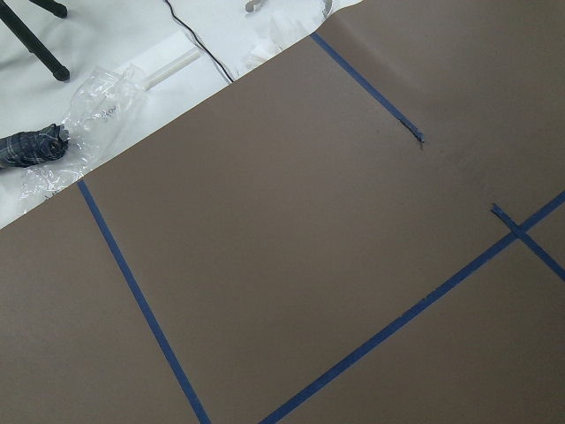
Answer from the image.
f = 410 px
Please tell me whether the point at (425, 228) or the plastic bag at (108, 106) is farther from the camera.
The plastic bag at (108, 106).
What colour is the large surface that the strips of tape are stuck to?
Brown
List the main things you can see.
Blue tape, brown surface, clear plastic, dark bundle, black cable, black legs
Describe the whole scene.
A large brown surface is marked with several strips of blue tape, two of which cross on the right. Along the upper left is a white area with clear crumpled plastic, a dark rolled-up bundle, a thin black cable and part of some black legs.
